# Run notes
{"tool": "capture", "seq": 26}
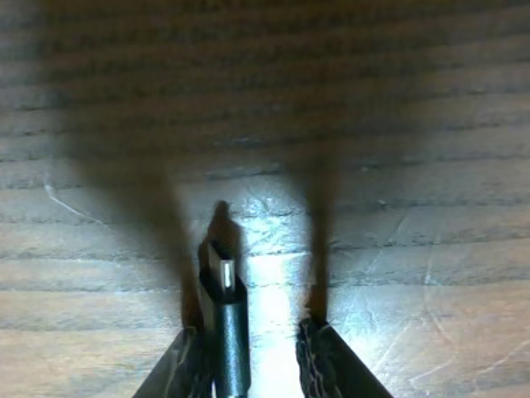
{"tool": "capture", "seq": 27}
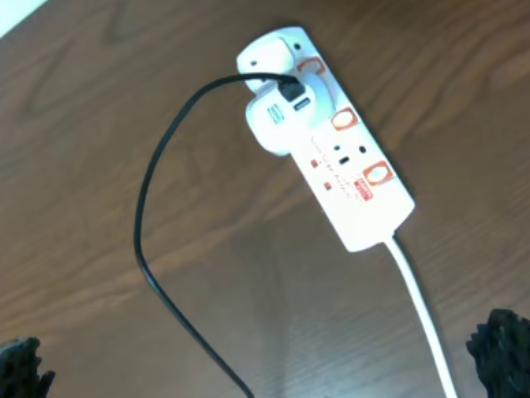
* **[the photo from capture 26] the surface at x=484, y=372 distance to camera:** 10.3 centimeters
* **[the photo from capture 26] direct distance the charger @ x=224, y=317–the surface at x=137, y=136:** 3.9 centimeters
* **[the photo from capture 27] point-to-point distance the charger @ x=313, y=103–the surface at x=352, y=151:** 5.5 centimeters
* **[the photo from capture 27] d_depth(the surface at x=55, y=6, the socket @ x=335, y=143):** 11.5 centimeters
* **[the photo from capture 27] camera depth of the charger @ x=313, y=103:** 34.9 centimeters
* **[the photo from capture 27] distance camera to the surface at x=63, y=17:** 48.6 centimeters
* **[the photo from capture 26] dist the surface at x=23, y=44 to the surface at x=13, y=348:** 7.1 centimeters
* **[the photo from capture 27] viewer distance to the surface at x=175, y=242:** 42.8 centimeters
